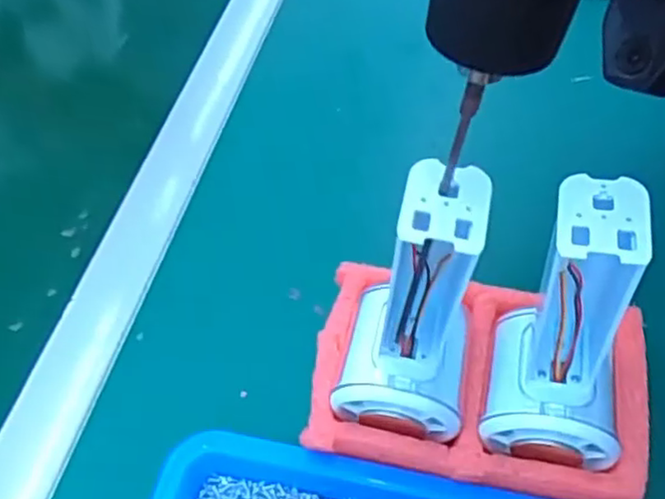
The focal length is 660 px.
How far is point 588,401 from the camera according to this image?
0.26 m

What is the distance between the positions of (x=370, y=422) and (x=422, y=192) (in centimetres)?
12.8

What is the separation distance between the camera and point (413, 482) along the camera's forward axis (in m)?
0.29

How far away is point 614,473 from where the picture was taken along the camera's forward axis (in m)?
0.27

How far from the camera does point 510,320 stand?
0.963 ft

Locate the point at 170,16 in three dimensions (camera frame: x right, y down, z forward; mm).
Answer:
(-400, -577, 1620)

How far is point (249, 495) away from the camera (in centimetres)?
29.8

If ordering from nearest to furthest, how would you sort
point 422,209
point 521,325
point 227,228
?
point 422,209
point 521,325
point 227,228

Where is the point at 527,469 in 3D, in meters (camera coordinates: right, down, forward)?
(0.081, 0.091, 0.271)

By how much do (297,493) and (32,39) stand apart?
0.96m

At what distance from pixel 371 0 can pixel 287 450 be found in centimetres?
40.7

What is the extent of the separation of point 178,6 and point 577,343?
66.09 inches

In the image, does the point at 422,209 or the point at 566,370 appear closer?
the point at 422,209

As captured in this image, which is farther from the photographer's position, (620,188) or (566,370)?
(566,370)

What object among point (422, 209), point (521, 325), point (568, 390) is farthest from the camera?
point (521, 325)

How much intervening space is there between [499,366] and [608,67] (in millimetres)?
136

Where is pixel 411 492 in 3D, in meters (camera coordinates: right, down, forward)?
(0.035, 0.106, 0.286)

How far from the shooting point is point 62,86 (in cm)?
108.4

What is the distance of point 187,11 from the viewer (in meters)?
1.74

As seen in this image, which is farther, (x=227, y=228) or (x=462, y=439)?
(x=227, y=228)

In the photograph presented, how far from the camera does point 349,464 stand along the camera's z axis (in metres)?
0.29

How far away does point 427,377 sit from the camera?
26.8 cm

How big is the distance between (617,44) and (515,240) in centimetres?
23.2
